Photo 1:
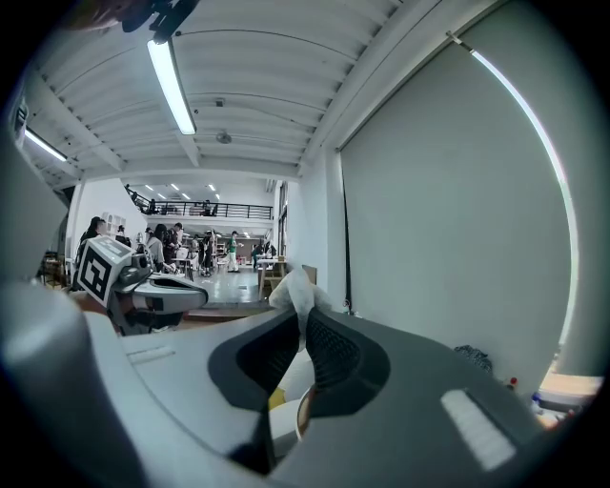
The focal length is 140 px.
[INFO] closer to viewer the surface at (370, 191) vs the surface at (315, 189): surface at (370, 191)
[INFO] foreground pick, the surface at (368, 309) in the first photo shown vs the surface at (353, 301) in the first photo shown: surface at (368, 309) in the first photo shown
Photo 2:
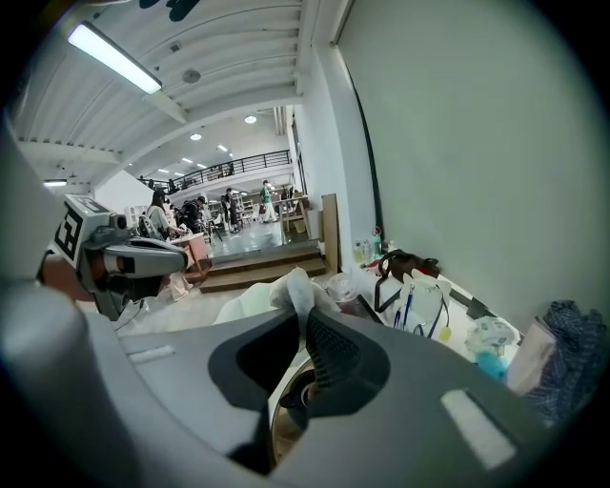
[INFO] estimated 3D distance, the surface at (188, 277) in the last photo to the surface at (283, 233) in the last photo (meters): 1.87
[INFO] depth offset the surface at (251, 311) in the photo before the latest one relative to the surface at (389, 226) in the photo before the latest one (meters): 1.12
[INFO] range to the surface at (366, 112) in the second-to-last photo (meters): 1.12
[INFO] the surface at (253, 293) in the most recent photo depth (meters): 0.98
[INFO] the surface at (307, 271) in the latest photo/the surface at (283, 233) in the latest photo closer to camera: surface at (307, 271) in the latest photo
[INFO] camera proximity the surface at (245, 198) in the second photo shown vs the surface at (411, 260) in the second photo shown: surface at (411, 260) in the second photo shown
